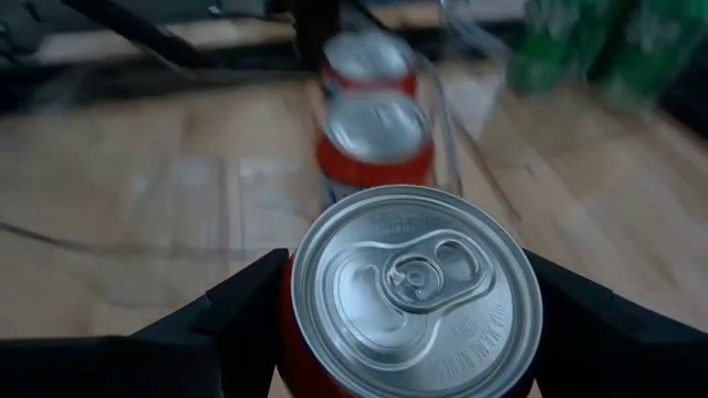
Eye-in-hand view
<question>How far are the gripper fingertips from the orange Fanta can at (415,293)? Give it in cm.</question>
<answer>Around 2.7 cm.</answer>
